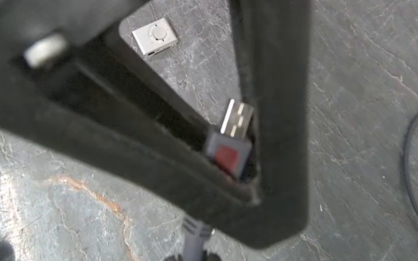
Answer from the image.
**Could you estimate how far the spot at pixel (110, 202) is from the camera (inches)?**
approximately 11.7in

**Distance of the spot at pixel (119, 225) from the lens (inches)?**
approximately 11.6in

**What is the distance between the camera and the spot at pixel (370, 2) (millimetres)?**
approximately 392mm

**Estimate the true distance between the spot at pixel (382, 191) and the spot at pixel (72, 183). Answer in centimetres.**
approximately 28.8cm

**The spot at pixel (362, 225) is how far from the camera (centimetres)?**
approximately 32.5cm

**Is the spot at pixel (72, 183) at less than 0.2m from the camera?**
no

